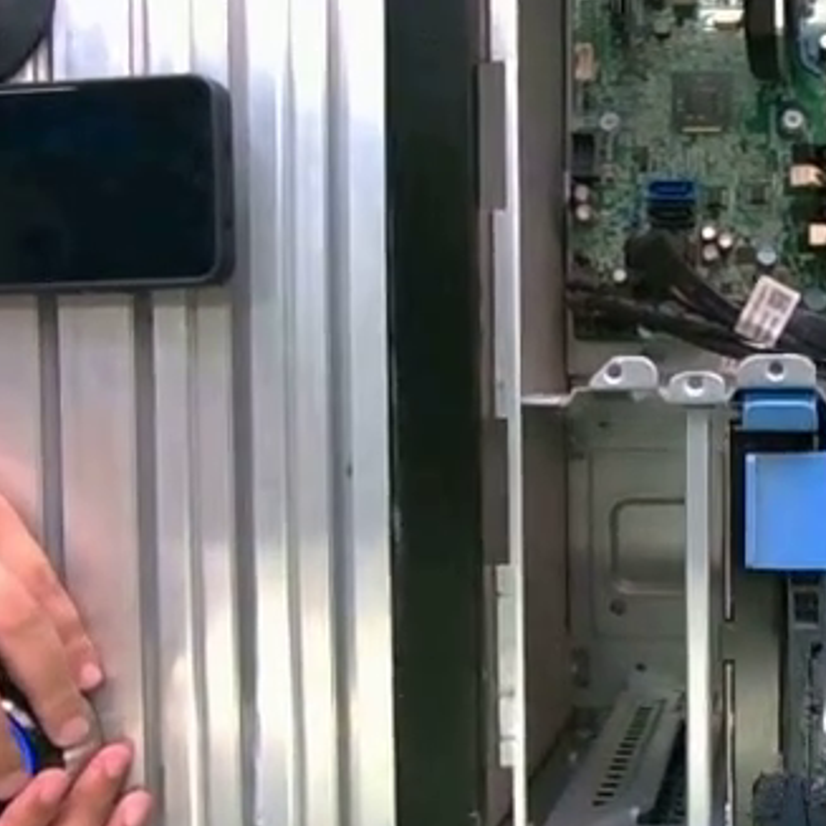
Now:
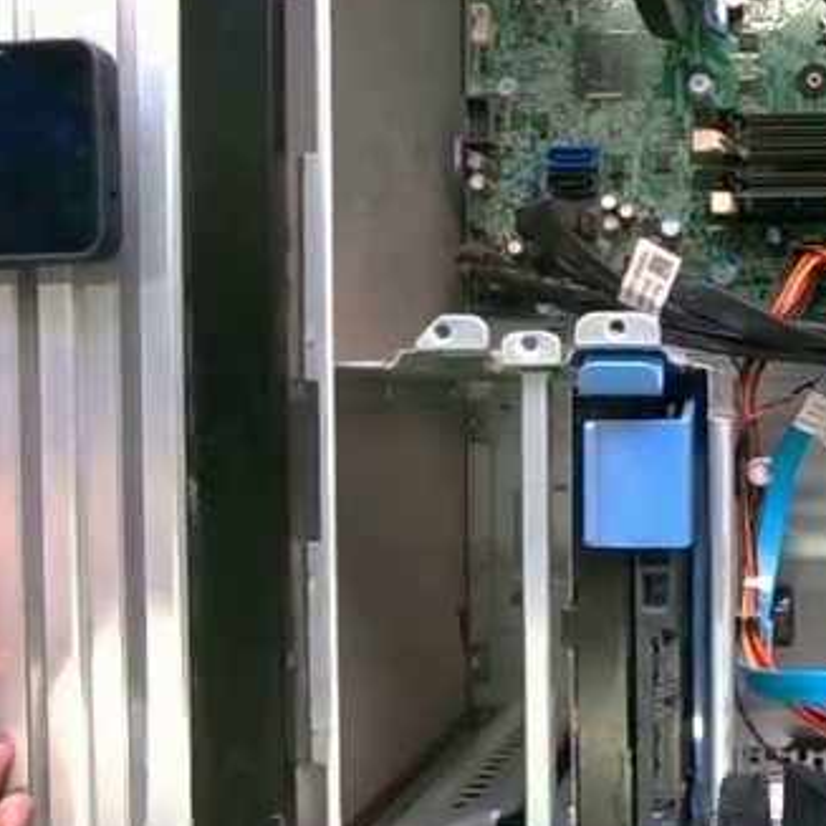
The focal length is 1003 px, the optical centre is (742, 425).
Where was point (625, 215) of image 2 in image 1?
[724, 245]
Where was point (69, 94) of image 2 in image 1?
[189, 127]
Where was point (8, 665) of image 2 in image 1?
[126, 668]
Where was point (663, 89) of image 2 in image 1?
[756, 124]
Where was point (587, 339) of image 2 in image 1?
[749, 380]
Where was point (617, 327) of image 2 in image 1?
[776, 368]
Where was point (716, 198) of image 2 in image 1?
[814, 230]
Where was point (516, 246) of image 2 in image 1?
[621, 274]
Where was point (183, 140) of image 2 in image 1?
[388, 200]
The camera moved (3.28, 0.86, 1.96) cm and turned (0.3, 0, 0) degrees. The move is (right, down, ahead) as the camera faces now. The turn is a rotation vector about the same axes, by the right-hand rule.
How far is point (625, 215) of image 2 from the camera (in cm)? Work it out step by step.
Same point in image 1: (724, 245)
Lens distortion: small
Without the rotation = (724, 245) rotated by (-0.3, 0, 0) degrees = (724, 250)
Shift in x = 724 − 625 = 99 px
Pixels from centre = 724 − 742 = -18 px
Depth = (focal length × move right − pixels from centre × move ahead) / shift = (1003 × 3.28 − (-18) × 1.96) / 99 = (3289.84 − (-35.28)) / 99 = 3325.12 / 99 = 33.6 cm
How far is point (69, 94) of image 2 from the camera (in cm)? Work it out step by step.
Same point in image 1: (189, 127)
Lens distortion: too large to triangulate
Depth ≈ 35.6 cm
